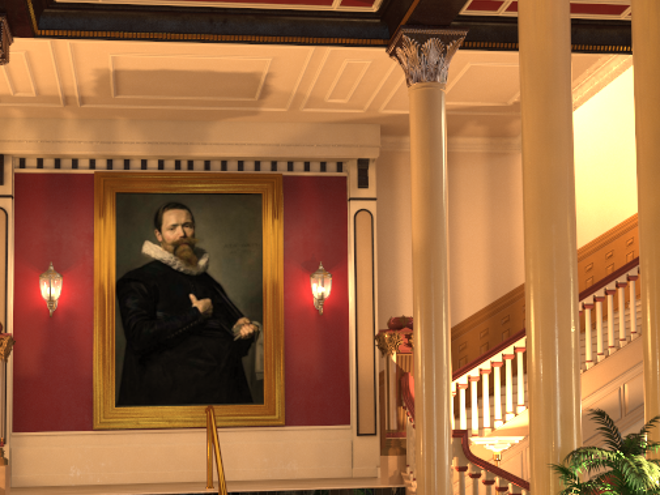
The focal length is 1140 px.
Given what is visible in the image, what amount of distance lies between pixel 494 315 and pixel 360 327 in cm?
206

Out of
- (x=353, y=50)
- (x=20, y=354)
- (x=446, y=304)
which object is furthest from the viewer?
(x=20, y=354)

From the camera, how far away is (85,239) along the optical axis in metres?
15.2

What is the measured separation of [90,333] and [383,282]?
4098mm

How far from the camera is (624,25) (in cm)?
1189

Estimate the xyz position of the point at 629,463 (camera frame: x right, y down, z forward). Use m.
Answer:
(1.72, 1.22, 6.39)

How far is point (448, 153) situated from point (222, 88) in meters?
3.94

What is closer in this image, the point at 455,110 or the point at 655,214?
the point at 655,214

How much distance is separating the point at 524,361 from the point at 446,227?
5.75 meters

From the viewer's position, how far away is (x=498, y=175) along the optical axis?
16.6 meters

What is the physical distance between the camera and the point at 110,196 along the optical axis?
50.2 ft

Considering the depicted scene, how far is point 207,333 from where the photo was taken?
15214 millimetres

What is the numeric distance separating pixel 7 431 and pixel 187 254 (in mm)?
3309

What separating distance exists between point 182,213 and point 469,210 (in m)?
4.10

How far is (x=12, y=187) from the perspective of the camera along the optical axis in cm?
1513

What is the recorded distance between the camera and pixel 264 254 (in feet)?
50.9

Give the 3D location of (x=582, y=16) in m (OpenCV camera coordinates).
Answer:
(2.50, -2.29, 11.71)

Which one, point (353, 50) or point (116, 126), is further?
point (116, 126)

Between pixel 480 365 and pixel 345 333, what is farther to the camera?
pixel 345 333

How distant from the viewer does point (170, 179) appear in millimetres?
15451

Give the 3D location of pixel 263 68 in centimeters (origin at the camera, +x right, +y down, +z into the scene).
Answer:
(-79, -204, 1335)

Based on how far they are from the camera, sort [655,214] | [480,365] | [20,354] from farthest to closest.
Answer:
[20,354] → [480,365] → [655,214]

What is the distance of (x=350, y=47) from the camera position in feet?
41.8
